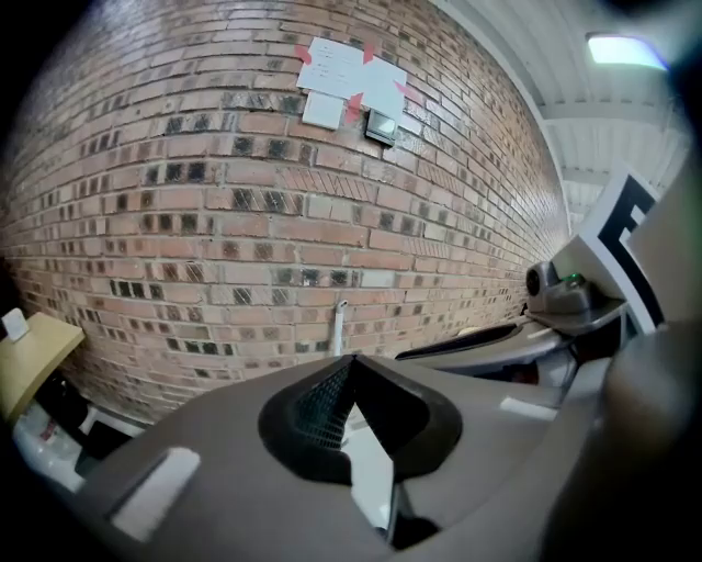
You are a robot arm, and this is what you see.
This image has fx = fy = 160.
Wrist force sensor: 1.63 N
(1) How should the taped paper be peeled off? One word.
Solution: Gently
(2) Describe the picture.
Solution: A fisheye view shows a brick wall with white papers taped to it, and grey and black equipment in the foreground.
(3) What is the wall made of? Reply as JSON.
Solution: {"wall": "brick"}
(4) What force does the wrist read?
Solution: 1.63 N
(5) Need depth of point (369,313) from the camera.
Solution: 540 mm
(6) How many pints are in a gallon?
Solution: Eight pints
